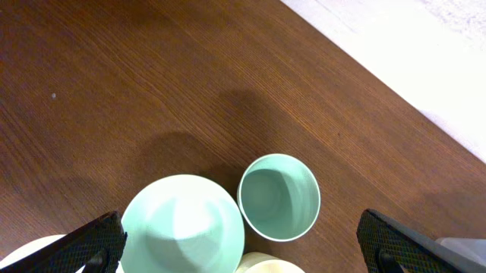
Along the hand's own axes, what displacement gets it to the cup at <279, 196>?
Right by 4.4 cm, down by 12.8 cm, forward by 17.2 cm.
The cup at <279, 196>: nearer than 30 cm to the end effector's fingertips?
Yes.
